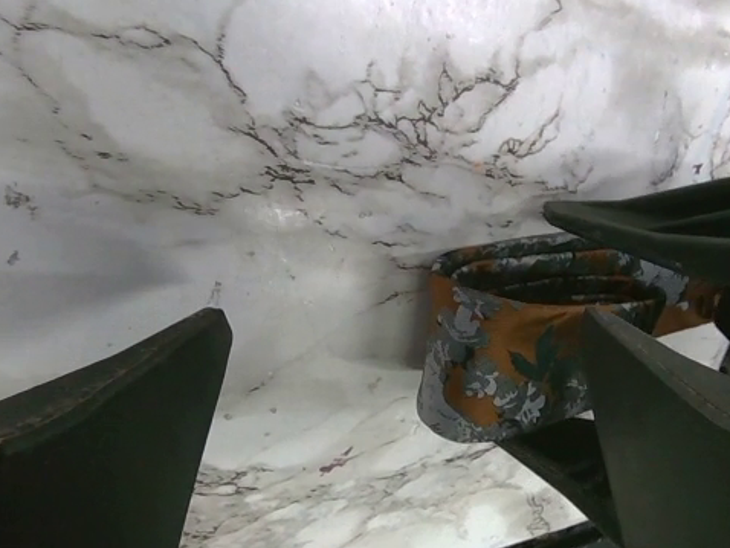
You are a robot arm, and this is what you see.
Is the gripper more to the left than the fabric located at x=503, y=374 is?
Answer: Yes.
